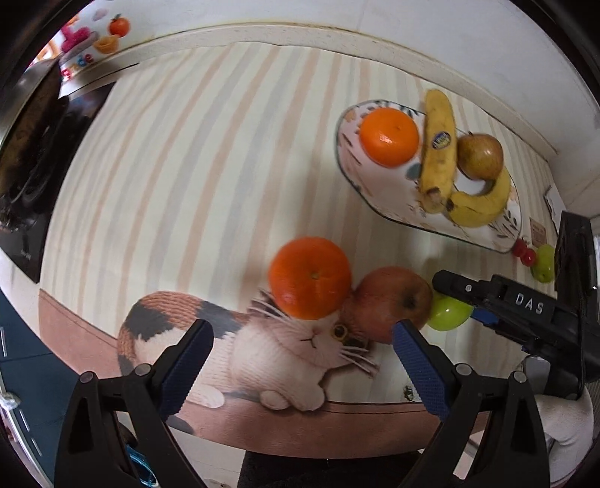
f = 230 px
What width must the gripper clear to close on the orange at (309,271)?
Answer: I'd put it at 6 centimeters.
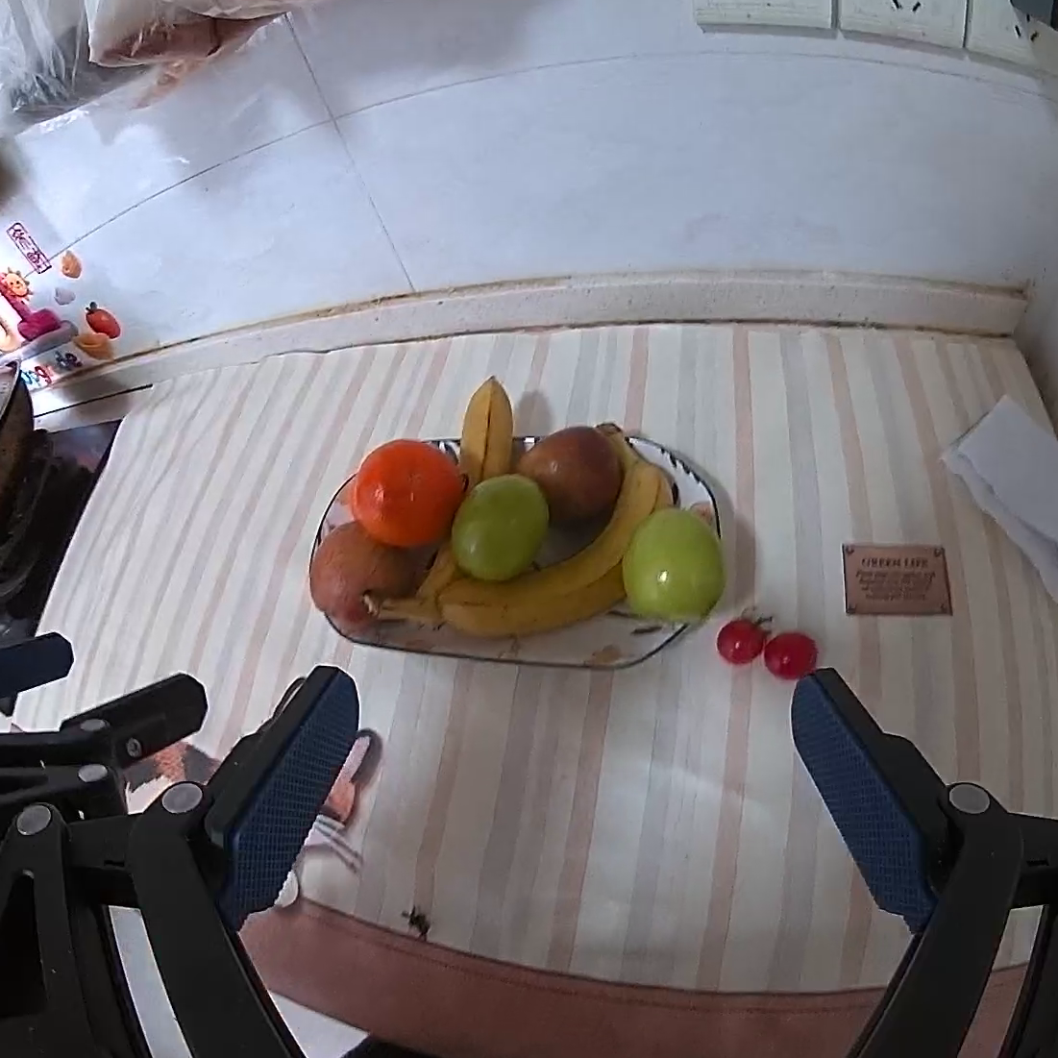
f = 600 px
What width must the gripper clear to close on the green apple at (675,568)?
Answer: I'd put it at 5 centimeters.
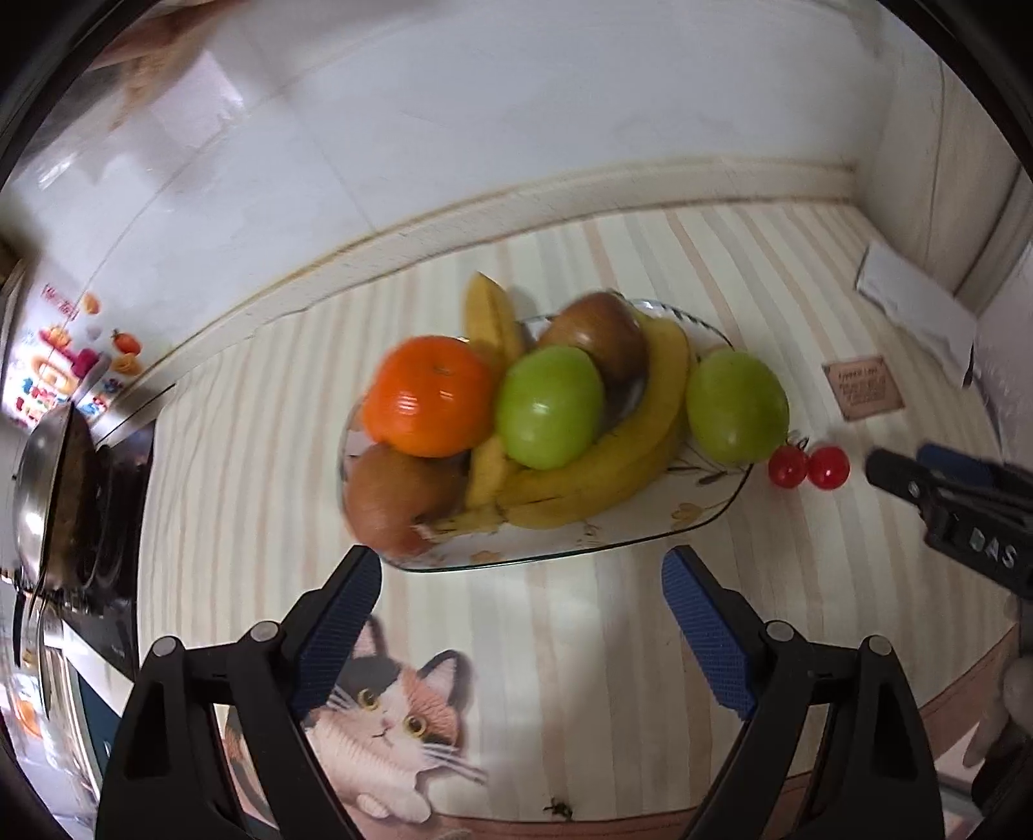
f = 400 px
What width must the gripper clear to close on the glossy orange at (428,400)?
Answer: I'd put it at 6 centimeters.
